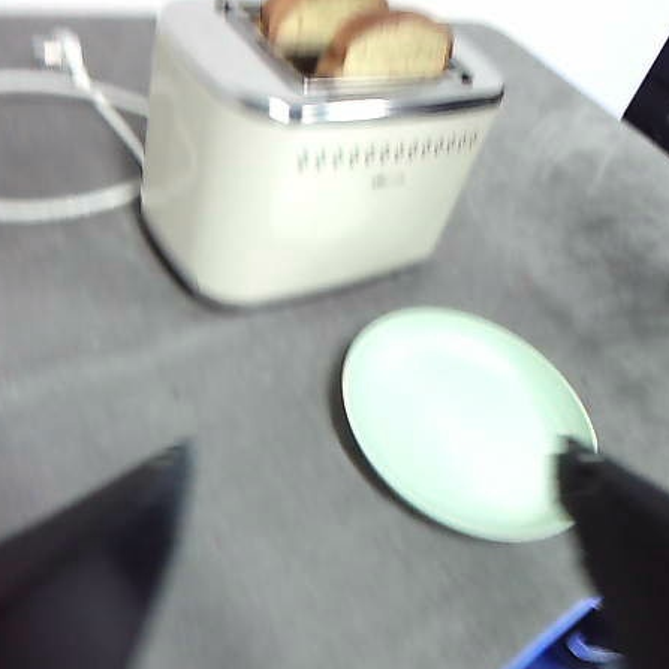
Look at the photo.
If the robot moves its gripper to the right, does the gripper move away from the toaster?
Options: Yes | No
Yes
Which side of the toaster is the plate at (460, 412) on in the image, left or right?
Options: right | left
right
Starting at the toaster in the picture, would you move down or up to reach the plate at (460, 412)?
Options: up | down
down
If the gripper's fingertips can go 50 cm, is the bread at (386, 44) too far away to reach in a straight line?
Options: No | Yes
No
